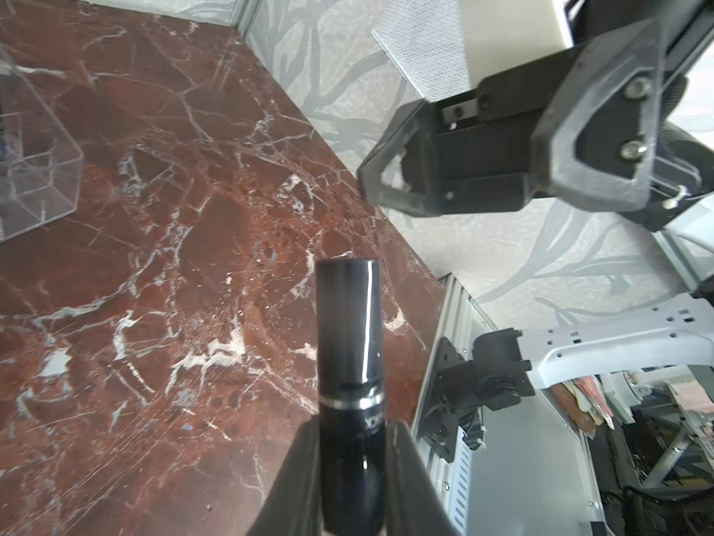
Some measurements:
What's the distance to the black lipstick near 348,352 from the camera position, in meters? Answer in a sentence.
The black lipstick near 348,352 has a depth from the camera of 0.080 m.
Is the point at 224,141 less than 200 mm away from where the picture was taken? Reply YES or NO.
NO
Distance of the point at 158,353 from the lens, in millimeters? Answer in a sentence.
The camera is separated from the point at 158,353 by 270 mm.
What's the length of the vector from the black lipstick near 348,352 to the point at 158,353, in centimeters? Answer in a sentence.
From the black lipstick near 348,352 to the point at 158,353 it is 26.5 cm.
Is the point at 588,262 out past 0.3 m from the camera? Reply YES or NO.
YES
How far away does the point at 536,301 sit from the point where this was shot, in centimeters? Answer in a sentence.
Looking through the camera, the point at 536,301 is about 72.9 cm away.
